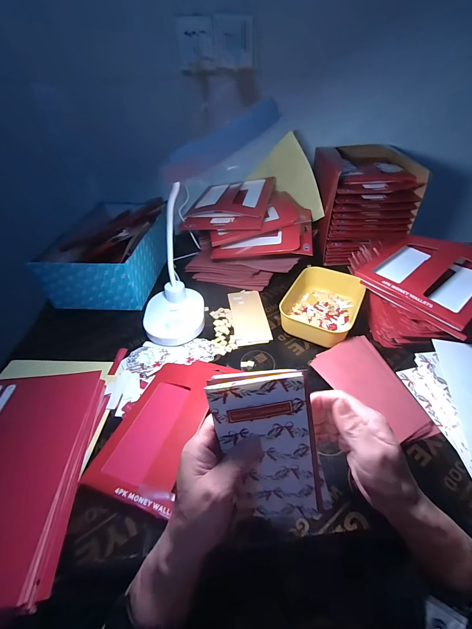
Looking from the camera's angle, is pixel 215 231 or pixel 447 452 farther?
pixel 215 231

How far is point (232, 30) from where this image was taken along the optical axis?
0.635 m

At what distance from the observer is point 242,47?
0.654 m

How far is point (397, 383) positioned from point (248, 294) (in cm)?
35.5

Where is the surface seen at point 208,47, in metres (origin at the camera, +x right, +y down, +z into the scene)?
(-0.058, -0.605, 0.652)

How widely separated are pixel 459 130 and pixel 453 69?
0.479ft

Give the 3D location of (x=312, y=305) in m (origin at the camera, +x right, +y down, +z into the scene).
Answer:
(0.174, -0.020, 0.618)

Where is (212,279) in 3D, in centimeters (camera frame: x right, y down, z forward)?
(-5.6, -8.8, 72.0)

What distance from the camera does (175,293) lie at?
2.011ft

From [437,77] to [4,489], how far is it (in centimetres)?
125.9

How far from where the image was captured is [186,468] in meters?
0.247

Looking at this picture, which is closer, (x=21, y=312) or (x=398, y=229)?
(x=21, y=312)

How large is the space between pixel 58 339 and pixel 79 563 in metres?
0.381

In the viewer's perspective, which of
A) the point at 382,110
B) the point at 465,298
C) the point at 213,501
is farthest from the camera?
the point at 382,110

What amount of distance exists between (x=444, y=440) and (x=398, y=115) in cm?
90.4

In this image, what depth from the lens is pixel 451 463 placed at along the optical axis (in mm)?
370

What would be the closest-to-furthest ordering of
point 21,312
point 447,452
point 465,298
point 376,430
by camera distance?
point 376,430, point 447,452, point 465,298, point 21,312

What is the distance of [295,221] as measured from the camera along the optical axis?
645 millimetres

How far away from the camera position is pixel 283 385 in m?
0.242

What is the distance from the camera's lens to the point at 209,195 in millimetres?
849

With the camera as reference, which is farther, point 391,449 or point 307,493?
point 307,493

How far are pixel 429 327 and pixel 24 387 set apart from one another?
2.199 ft

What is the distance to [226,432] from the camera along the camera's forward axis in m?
0.265
